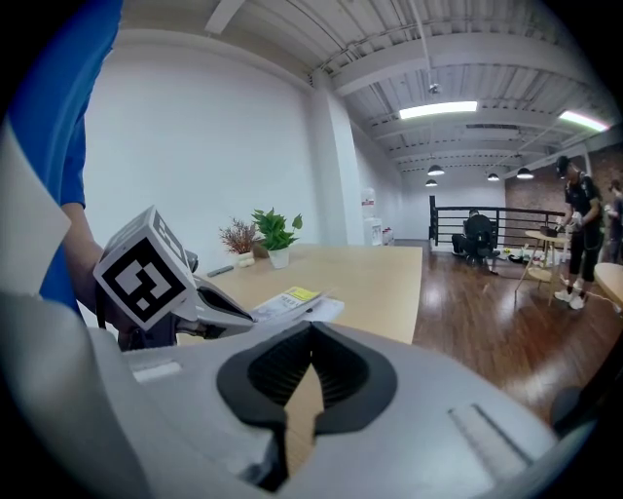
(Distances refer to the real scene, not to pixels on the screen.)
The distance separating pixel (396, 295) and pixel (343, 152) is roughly 170 cm.
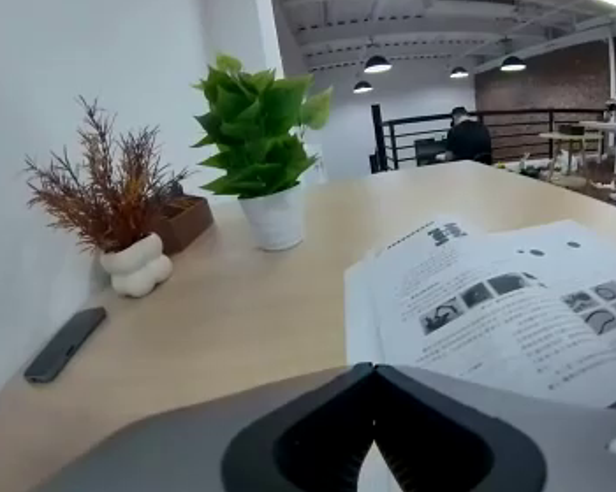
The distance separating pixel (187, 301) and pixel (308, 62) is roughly 589 cm.
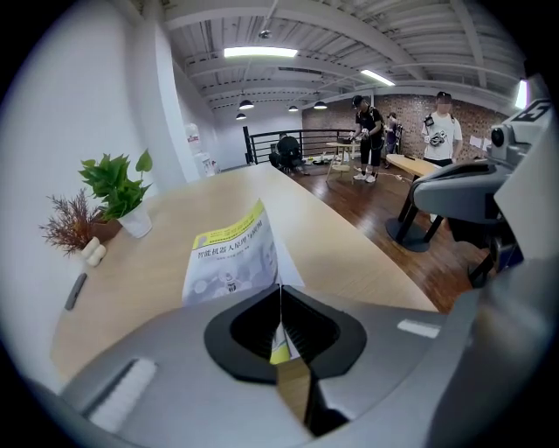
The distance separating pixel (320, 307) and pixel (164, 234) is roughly 44 cm.
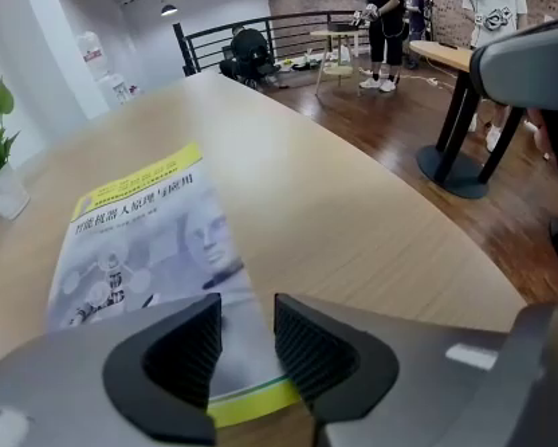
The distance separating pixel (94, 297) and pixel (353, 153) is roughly 28 cm.
